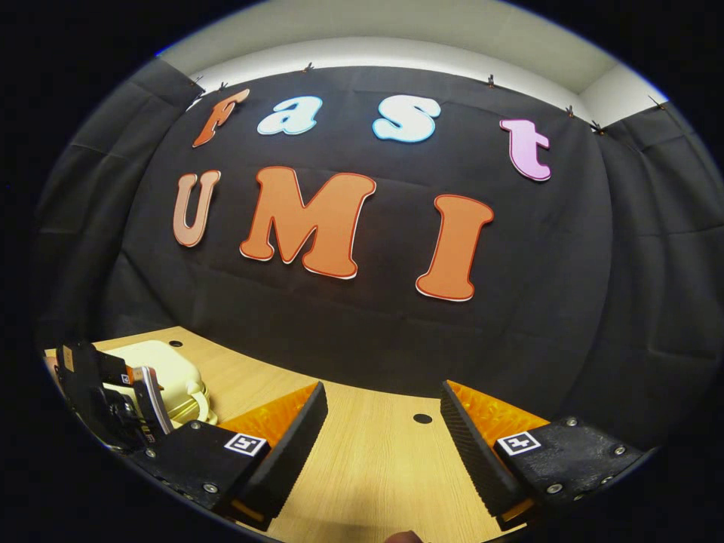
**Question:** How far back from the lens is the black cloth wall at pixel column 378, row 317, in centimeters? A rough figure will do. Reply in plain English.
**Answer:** Roughly 65 centimetres.

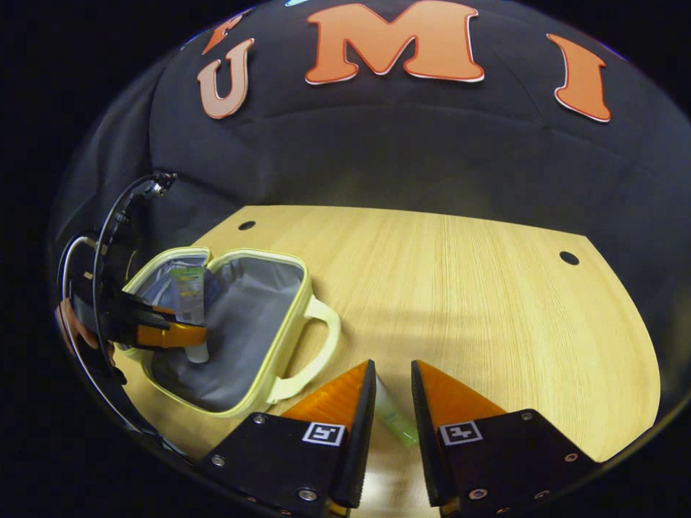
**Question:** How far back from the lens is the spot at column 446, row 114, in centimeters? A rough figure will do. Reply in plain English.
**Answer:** Roughly 36 centimetres.

